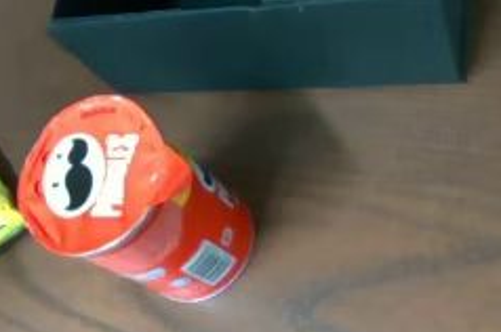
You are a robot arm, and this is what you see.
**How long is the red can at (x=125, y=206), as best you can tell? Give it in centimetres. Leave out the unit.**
11.3

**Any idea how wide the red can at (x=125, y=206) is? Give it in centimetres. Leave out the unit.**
5.5

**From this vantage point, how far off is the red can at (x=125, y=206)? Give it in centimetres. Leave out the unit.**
27.3

